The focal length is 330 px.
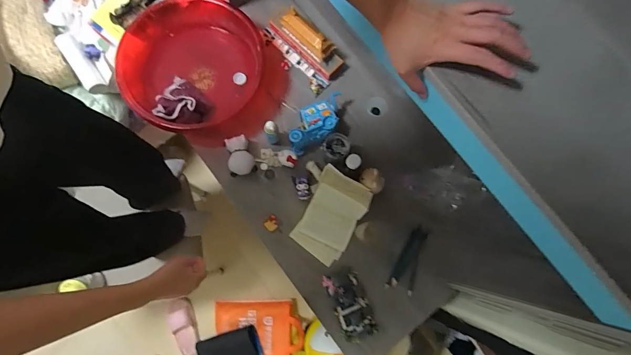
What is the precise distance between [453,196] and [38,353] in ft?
5.71

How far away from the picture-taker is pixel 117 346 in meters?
1.43

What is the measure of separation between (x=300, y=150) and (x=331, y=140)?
0.295 ft

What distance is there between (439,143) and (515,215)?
0.43 m

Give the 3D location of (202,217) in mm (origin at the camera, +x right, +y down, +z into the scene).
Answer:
(-388, 137, 1151)

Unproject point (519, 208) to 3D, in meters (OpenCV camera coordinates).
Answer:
(0.264, 0.040, 0.432)

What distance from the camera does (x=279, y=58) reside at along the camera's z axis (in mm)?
911

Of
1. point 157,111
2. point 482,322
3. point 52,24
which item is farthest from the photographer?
point 52,24

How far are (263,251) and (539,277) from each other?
1.11 m

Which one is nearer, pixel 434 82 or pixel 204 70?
pixel 434 82

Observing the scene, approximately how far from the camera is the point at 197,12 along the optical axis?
0.87m

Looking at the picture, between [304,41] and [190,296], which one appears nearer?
[304,41]

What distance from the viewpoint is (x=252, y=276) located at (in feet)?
4.90

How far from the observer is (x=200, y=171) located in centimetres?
148.2

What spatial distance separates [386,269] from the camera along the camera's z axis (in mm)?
833

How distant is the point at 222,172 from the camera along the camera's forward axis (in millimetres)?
865

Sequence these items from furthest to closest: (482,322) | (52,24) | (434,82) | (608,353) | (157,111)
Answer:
(52,24), (157,111), (482,322), (608,353), (434,82)

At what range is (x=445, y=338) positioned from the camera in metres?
0.98

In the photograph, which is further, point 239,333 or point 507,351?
point 239,333

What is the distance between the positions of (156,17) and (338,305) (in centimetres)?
89.4

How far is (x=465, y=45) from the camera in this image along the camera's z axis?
1.180 ft

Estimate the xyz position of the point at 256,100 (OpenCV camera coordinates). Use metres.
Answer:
(-0.158, -0.206, 0.895)

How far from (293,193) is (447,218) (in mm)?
390
